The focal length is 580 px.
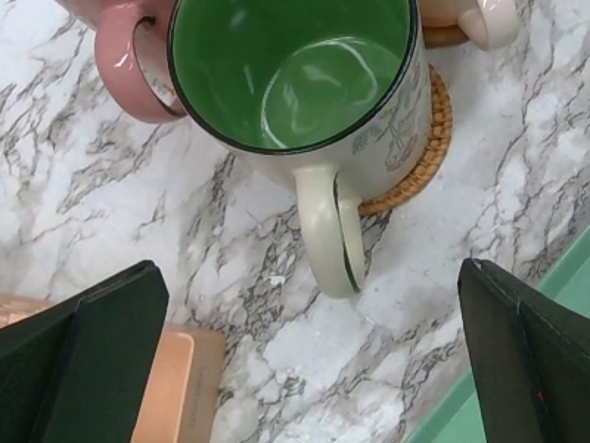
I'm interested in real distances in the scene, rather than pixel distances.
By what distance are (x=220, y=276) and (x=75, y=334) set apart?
9.38 inches

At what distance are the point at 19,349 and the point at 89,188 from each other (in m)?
0.30

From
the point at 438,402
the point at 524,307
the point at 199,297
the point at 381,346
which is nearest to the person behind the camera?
the point at 524,307

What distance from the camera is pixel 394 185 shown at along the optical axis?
0.31 metres

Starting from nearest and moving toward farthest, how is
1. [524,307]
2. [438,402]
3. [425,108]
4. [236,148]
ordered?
[524,307], [236,148], [425,108], [438,402]

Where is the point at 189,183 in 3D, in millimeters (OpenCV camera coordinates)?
(-63, -23, 355)

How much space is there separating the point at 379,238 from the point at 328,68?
9.9cm

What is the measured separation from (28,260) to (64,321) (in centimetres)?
30.3

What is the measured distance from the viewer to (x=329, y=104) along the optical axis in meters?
0.32

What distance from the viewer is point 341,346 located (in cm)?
31.4

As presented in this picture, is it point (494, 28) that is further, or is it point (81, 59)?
point (81, 59)

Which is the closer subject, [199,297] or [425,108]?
[425,108]

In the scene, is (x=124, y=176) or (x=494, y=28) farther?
(x=124, y=176)

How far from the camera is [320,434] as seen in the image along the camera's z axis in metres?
0.31

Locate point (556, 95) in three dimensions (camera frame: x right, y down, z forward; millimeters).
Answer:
(143, -69, 303)

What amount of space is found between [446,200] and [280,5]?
0.437 ft

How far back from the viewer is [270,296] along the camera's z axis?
33.0cm

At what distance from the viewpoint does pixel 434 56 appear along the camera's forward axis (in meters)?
0.33

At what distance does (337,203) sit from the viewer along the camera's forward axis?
225 mm

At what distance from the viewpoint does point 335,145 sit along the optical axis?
0.695ft

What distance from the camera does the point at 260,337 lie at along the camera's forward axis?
1.076 feet

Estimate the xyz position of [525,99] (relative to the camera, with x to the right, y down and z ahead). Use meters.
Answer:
(0.127, -0.067, 0.307)

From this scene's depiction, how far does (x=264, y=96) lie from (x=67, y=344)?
0.795 ft
